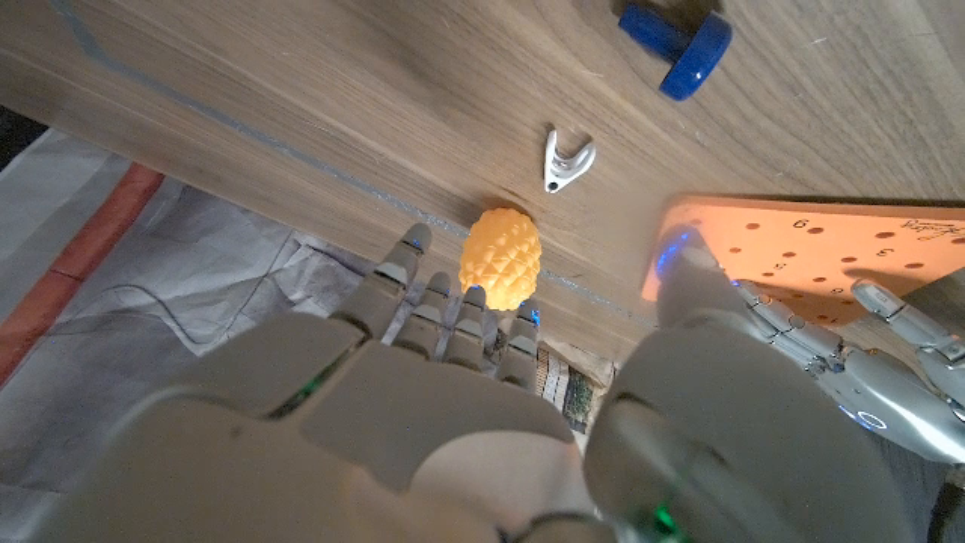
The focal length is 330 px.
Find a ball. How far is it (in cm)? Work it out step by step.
Pixel: (501, 258)
Endpoints: (462, 253), (538, 264)
Span in pixels = √((538 − 462)² + (264 − 253)²) = 77 px
Real span ≈ 7.6 cm
Distance from the camera = focal length × real span / span in pixels = 330 × 7.6 / 77 = 32.6 cm
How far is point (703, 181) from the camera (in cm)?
25.6
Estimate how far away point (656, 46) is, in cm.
16.4
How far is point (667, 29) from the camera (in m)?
0.160
